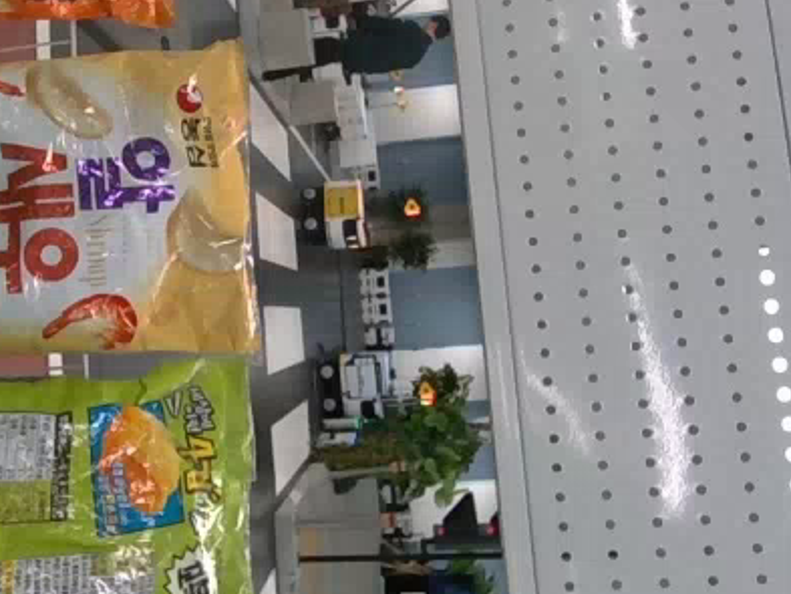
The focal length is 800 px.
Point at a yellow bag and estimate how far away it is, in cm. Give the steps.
Pixel: (45, 204)
Opposite edges: (38, 60), (43, 354)
Size in pixels = sqrt((43 - 38)**2 + (354 - 60)**2) = 294 px
True size ~ 16.4 cm
Distance from the camera = focal length * true size / size in pixels = 800 * 16.4 / 294 = 44.6 cm
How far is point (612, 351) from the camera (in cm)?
44.3
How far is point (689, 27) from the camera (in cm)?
45.4
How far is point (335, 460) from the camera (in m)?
6.837
